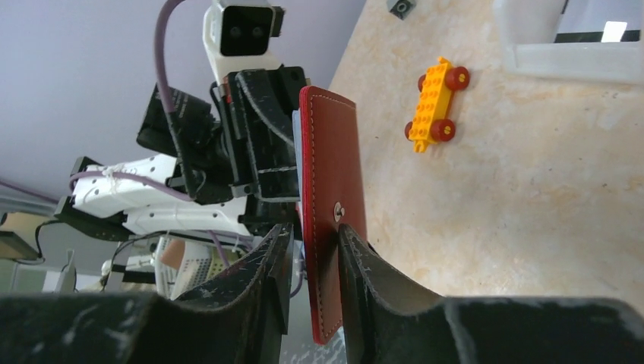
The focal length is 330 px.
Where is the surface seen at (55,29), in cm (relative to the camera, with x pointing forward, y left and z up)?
(58.1, 47.7, 27.6)

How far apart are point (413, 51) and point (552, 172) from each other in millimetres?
297

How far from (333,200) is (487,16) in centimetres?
37.4

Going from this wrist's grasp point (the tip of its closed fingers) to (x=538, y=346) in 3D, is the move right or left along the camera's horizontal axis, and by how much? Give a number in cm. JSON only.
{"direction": "right", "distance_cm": 2.4}

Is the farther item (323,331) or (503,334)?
(323,331)

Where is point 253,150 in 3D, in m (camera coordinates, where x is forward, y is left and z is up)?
(0.252, 0.053, 0.026)

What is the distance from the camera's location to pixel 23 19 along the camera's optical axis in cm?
56.1

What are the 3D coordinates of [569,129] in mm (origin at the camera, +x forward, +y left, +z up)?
(279, -213, 47)

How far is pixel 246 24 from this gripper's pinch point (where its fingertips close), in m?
0.184

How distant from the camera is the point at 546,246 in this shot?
10.74 inches

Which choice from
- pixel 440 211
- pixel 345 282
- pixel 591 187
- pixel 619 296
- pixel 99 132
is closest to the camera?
pixel 345 282

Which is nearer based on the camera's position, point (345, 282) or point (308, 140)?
point (345, 282)

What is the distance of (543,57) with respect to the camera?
0.902 feet

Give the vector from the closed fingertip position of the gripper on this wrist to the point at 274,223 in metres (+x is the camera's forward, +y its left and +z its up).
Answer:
(0.340, 0.067, -0.038)

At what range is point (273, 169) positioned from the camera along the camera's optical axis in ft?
0.817

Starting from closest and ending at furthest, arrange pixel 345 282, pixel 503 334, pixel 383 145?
pixel 503 334
pixel 345 282
pixel 383 145

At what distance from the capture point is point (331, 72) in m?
0.781

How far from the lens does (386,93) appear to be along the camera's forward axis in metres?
0.534

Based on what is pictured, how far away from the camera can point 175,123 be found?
0.951 ft

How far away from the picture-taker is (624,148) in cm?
24.3

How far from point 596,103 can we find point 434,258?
208 millimetres

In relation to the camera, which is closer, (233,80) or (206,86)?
(233,80)

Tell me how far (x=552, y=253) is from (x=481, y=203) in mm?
82

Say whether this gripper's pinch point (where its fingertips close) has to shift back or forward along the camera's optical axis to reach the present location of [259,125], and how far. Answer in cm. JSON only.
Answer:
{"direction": "forward", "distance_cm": 10.4}

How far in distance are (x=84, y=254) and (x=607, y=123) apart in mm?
966

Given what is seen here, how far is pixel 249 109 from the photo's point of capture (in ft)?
0.818

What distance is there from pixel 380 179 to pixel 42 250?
79.2 cm
